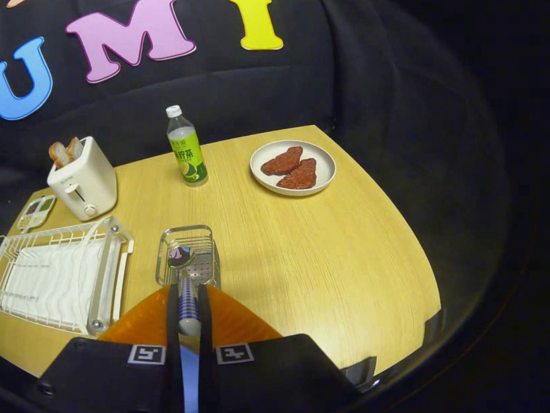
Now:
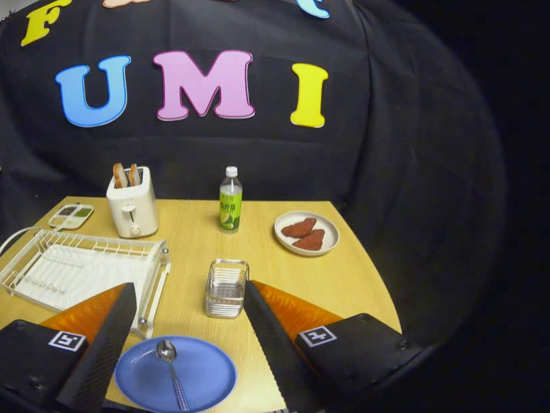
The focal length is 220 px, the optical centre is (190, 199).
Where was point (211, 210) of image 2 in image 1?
[173, 163]
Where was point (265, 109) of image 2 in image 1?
[208, 41]
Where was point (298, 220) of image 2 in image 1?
[279, 152]
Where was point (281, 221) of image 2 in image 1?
[257, 158]
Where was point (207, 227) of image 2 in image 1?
[171, 184]
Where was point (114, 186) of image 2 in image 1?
[55, 169]
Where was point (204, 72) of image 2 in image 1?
[124, 23]
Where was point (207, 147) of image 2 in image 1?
[153, 95]
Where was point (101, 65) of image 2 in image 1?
[16, 55]
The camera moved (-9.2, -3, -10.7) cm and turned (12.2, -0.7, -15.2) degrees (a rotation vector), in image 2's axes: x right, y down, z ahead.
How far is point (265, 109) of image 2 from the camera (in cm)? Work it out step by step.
In image 1: (208, 41)
Lens distortion: too large to triangulate
Estimated depth ~ 69.3 cm
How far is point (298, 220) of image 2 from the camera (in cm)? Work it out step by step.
In image 1: (279, 152)
Lens distortion: too large to triangulate
Estimated depth ~ 61.8 cm
